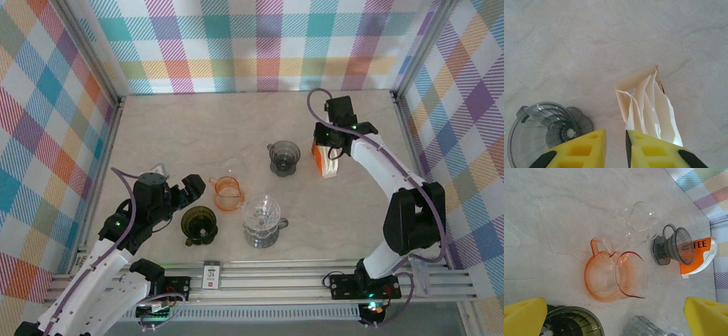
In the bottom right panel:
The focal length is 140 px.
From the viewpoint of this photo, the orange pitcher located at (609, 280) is 30.0 centimetres away.
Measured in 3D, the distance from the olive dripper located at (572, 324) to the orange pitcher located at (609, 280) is 13.1 centimetres.
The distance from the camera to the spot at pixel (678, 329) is 42.8 centimetres.
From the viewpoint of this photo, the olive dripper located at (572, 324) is 18.1 centimetres away.
